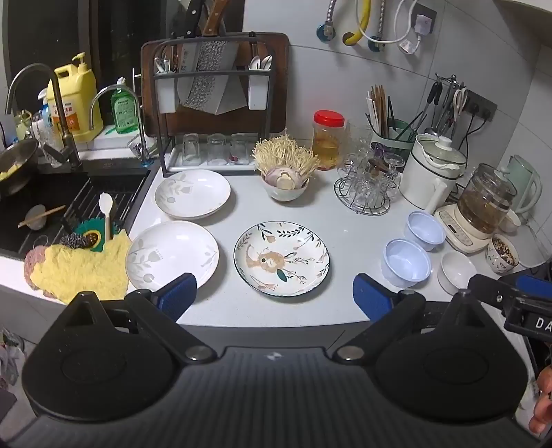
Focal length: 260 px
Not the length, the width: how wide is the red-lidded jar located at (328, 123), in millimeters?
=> It measures about 86 mm.
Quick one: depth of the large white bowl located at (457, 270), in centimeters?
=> Its depth is about 50.7 cm.
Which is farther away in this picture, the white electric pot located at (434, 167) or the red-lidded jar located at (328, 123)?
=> I'd go with the red-lidded jar.
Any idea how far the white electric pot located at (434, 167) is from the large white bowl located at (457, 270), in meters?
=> About 0.278 m, straight-line.
